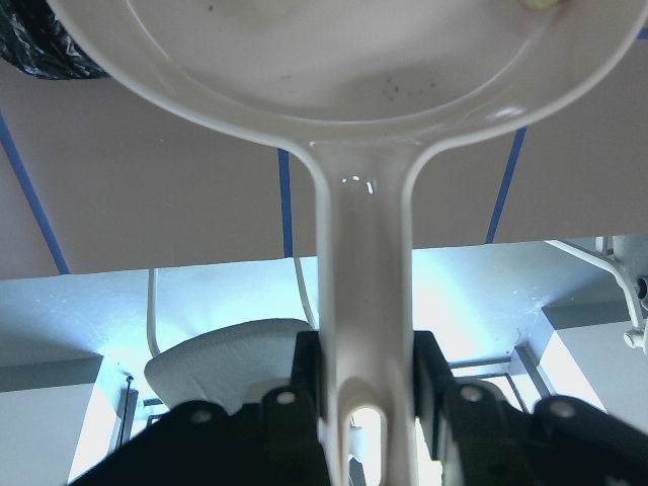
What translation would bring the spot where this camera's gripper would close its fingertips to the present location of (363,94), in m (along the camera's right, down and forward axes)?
(0.002, -0.102, 0.045)

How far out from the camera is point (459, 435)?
9.3cm

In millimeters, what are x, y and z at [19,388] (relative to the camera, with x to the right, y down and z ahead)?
(-1122, 526, 1691)

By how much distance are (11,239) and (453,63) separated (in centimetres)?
46.2

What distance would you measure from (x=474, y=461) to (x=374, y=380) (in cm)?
6.3

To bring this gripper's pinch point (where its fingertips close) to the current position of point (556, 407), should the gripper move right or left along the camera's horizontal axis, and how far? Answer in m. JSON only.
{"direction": "right", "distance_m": 0.038}

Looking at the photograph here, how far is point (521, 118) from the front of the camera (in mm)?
156

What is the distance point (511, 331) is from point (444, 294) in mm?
465

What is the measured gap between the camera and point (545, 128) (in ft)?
1.584

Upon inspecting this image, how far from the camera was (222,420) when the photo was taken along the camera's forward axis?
10.6cm

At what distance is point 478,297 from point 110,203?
1.711m

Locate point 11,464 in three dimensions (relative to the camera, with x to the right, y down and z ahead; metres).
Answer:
(-1.008, 0.700, 1.477)

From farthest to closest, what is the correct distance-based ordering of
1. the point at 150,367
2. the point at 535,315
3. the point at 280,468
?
the point at 535,315, the point at 150,367, the point at 280,468

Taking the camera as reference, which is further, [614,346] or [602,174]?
[614,346]

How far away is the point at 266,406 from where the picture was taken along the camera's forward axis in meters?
0.107

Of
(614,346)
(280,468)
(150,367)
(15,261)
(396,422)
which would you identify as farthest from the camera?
(614,346)

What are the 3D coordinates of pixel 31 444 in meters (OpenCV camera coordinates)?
(-0.973, 0.659, 1.525)

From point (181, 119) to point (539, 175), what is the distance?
14.79 inches

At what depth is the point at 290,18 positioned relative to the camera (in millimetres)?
197

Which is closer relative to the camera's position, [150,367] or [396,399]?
[396,399]

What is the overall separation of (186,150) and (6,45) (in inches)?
7.16

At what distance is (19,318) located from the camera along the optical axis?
1.612m

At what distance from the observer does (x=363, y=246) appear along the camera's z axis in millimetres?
147

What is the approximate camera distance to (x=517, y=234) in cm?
56.8

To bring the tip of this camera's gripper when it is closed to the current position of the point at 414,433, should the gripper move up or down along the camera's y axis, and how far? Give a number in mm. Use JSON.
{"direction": "down", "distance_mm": 19}

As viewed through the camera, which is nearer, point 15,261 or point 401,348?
point 401,348

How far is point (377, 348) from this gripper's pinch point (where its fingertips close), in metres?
0.017
